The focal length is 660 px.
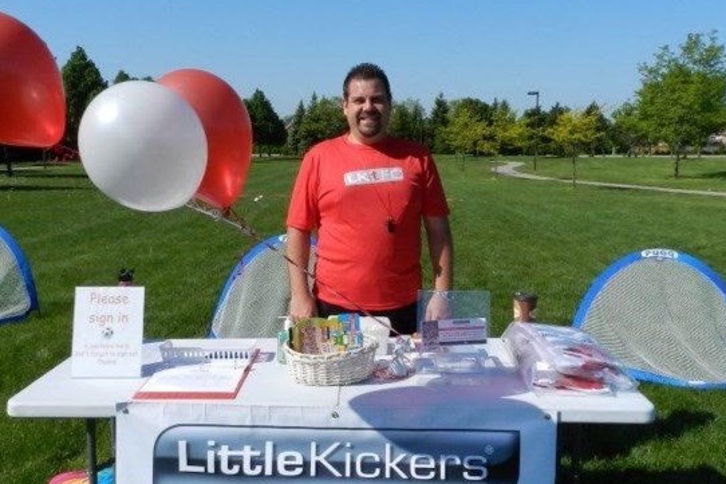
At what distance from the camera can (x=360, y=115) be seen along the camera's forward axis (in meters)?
2.88

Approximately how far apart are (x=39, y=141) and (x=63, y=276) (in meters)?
6.87

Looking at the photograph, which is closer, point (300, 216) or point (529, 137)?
point (300, 216)

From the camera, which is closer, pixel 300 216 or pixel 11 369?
pixel 300 216

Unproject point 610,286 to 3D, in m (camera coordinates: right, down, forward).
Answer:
(1.81, 0.32, 4.88)

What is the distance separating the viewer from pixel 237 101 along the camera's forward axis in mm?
2906

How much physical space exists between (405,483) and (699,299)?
3357mm

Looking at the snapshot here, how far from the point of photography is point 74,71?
36.3 m

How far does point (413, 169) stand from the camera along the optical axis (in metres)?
2.98

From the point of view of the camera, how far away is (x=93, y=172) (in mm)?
2188

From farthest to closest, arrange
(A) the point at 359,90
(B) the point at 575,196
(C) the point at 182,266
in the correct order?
(B) the point at 575,196
(C) the point at 182,266
(A) the point at 359,90

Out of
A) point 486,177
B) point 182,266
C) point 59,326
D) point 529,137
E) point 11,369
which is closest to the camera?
point 11,369

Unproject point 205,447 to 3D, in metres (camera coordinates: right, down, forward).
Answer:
(-0.59, 0.76, 2.41)

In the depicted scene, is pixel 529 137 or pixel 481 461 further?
pixel 529 137

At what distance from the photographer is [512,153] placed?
64.3 metres

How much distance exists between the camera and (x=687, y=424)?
164 inches

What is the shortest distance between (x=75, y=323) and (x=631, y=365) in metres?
3.94

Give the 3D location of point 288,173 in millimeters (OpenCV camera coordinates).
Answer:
(-3810, -3479, 33282)

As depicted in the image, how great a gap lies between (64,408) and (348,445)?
1.05 m

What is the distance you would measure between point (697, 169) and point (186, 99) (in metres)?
41.3

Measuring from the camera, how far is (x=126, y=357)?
2672 mm

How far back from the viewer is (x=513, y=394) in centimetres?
248

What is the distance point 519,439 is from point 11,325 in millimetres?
5550
